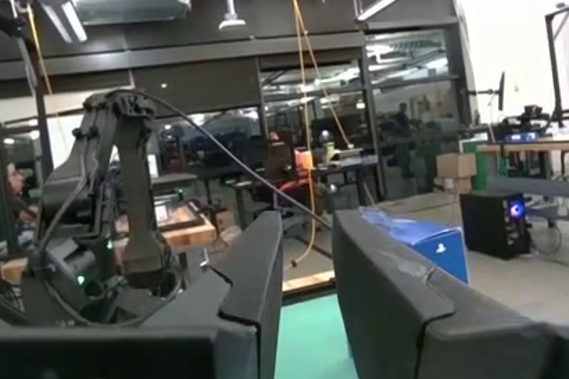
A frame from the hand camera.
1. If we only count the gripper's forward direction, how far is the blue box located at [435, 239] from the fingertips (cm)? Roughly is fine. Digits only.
30
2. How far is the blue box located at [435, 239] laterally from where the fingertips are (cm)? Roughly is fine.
right: 15
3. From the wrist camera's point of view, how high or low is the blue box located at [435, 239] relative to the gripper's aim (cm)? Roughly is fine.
down: 18
